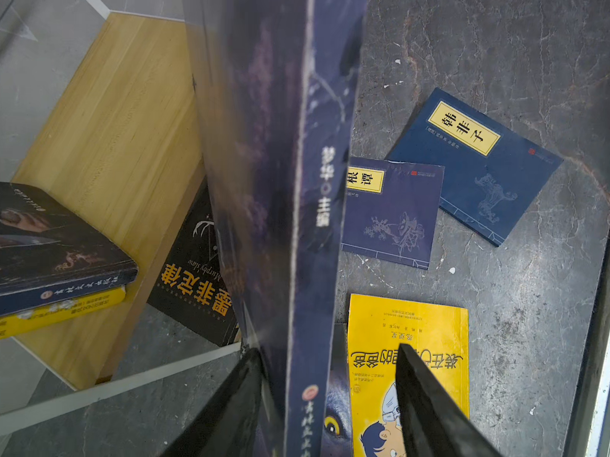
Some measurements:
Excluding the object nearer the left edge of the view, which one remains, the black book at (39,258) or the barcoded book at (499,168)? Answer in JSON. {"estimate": "the barcoded book"}
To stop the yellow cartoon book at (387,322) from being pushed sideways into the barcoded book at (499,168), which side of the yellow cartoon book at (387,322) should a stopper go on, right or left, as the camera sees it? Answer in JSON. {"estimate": "right"}
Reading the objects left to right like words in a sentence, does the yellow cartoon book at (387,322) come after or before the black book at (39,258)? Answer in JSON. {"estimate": "after"}
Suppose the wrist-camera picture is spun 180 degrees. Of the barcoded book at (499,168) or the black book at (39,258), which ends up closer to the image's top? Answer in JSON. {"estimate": "the black book"}
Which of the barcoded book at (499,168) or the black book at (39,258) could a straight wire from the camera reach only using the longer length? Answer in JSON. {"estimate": "the barcoded book"}
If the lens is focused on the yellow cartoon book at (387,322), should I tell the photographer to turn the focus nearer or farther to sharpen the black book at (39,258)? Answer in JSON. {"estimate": "nearer"}
